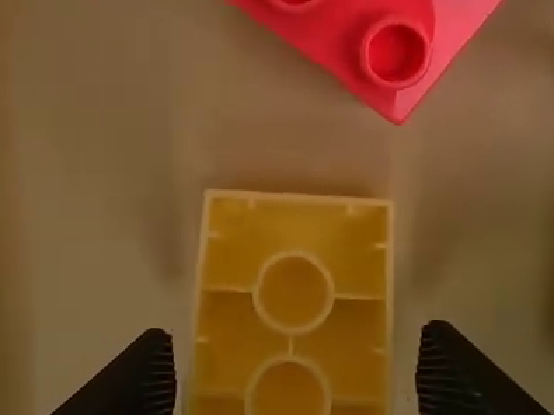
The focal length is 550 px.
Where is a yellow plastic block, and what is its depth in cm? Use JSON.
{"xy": [288, 383], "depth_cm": 8.8}
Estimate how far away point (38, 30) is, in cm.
9.7
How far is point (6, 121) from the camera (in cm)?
10.1
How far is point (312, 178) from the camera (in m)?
0.10
